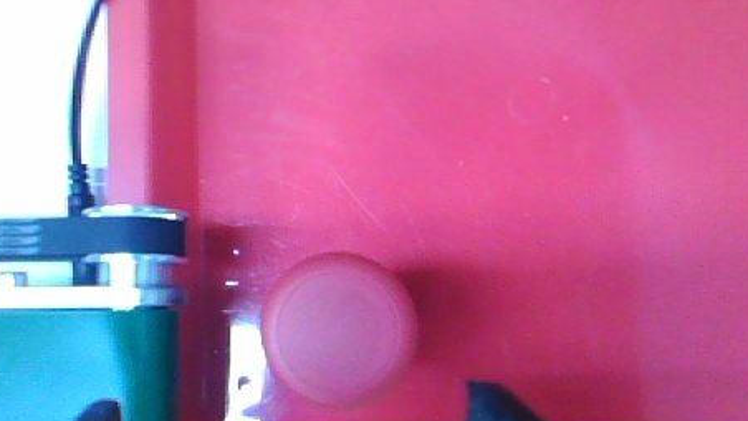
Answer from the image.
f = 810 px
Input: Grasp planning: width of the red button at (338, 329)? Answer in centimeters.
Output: Maybe 3.6 centimeters.
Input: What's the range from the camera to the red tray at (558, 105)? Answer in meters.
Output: Somewhere near 0.273 meters.
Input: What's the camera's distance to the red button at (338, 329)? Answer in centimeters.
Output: Close to 19.4 centimeters.
